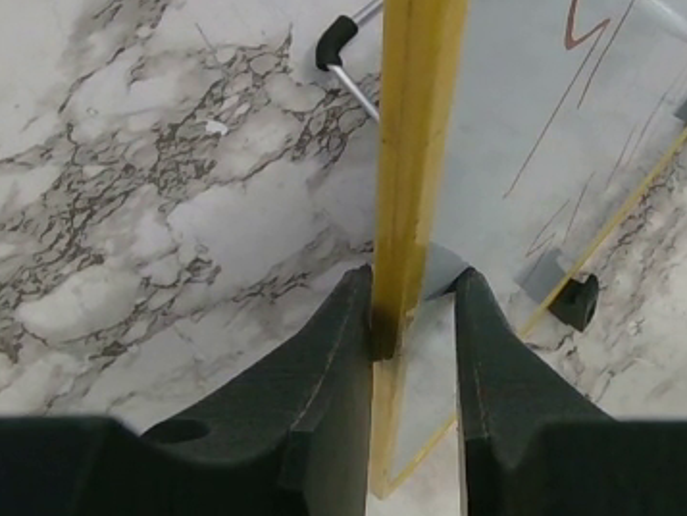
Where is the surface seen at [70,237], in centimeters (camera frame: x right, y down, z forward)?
(-9.8, -0.8, 29.1)

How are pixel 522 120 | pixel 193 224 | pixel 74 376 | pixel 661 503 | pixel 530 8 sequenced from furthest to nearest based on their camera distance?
pixel 193 224 > pixel 74 376 > pixel 522 120 > pixel 530 8 > pixel 661 503

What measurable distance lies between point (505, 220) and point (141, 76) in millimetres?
204

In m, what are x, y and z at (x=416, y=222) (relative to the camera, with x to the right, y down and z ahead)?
(0.010, -0.005, 0.100)

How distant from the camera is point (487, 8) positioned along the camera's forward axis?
0.244 ft

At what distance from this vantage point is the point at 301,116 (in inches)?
12.76

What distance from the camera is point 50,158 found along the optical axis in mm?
293

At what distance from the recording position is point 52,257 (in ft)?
0.945

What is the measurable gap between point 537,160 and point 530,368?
5.6 centimetres

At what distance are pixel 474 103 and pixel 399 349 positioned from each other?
6.4cm

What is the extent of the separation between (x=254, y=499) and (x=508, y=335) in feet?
0.199

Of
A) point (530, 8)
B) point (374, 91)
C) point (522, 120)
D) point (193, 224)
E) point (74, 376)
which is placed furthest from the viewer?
point (374, 91)

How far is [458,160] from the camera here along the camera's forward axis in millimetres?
99

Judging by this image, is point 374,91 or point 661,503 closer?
point 661,503

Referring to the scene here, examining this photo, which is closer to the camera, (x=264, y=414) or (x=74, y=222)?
(x=264, y=414)

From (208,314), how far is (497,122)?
0.215m

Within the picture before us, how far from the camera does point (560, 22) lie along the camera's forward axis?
9.5 cm

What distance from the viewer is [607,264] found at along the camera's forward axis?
358mm

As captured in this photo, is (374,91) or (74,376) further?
(374,91)

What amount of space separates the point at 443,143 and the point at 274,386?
0.035 metres

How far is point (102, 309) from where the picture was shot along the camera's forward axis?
0.290 meters

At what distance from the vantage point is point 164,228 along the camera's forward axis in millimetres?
301

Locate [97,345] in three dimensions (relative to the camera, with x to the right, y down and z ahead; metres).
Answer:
(-0.087, 0.031, 0.287)
